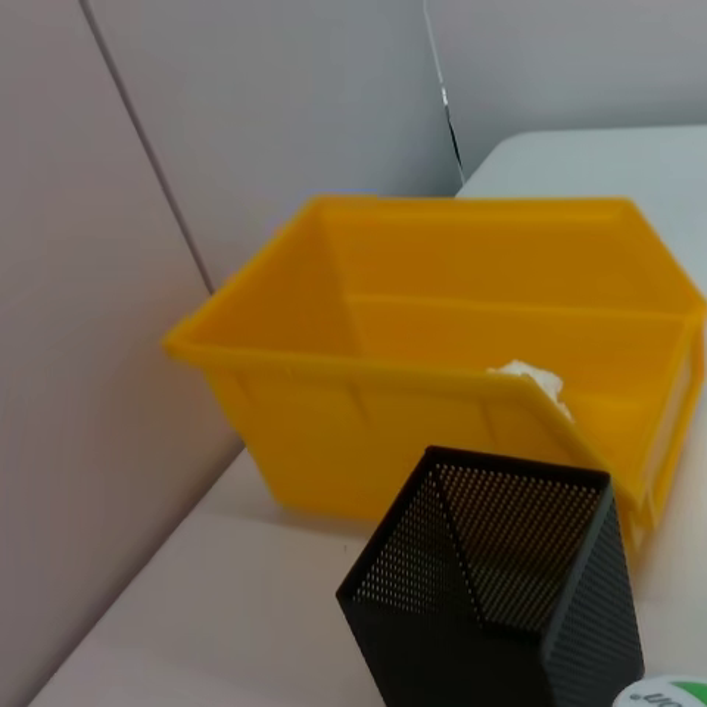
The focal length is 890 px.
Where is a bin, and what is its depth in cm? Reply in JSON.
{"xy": [348, 346], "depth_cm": 53.1}
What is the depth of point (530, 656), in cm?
25.7
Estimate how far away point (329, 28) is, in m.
0.641
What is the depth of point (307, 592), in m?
0.434
